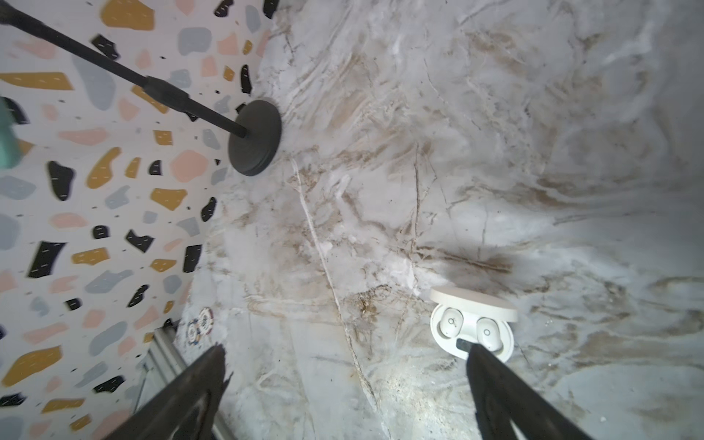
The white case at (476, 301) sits 16.7 cm from the camera.
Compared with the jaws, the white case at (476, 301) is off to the right.
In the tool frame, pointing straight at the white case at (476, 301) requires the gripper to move down.
